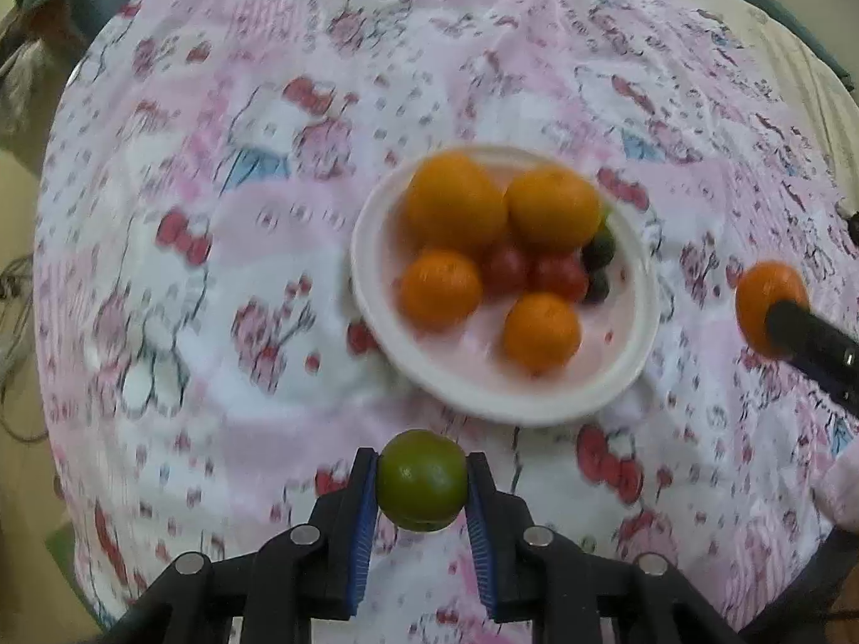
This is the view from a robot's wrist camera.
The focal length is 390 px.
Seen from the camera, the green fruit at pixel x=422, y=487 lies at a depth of 4.1 inches.
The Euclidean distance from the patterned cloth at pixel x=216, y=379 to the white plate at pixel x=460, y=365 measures 5.4 inches.
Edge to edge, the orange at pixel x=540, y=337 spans 1.7 inches.
